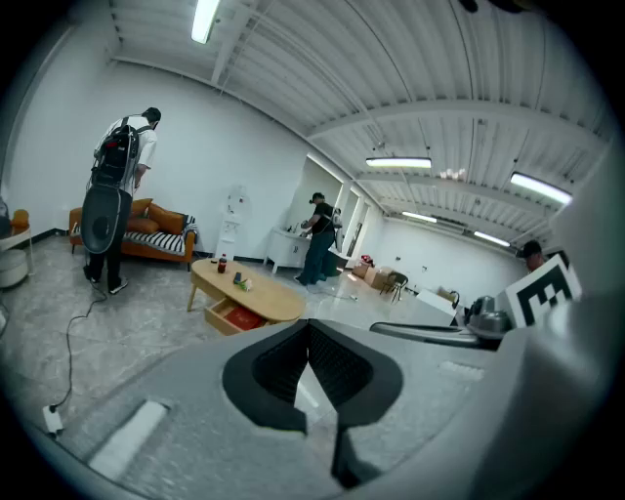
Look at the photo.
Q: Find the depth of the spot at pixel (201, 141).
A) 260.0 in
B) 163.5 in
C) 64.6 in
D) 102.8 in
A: C
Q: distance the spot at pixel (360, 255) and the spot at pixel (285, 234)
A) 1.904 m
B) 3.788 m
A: B
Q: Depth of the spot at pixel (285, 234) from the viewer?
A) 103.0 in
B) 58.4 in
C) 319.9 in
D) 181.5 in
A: A
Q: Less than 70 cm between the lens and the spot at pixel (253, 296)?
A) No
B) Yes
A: A
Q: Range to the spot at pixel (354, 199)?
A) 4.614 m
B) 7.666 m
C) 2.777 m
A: A
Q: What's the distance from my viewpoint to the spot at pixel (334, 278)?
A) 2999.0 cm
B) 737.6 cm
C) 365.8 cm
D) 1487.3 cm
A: C
